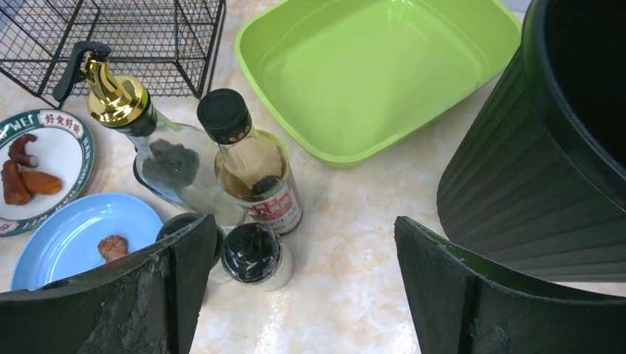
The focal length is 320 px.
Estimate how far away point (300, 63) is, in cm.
52.0
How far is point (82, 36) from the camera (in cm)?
57.3
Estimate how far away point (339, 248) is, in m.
0.410
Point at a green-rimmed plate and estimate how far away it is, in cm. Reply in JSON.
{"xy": [61, 147], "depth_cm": 48.0}
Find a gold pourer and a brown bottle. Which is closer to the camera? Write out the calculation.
Gold pourer: pixel (118, 101), depth ≈ 18.9 cm
Brown bottle: pixel (253, 169), depth ≈ 25.5 cm
Compare the depths: 18.9 < 25.5
Answer: gold pourer
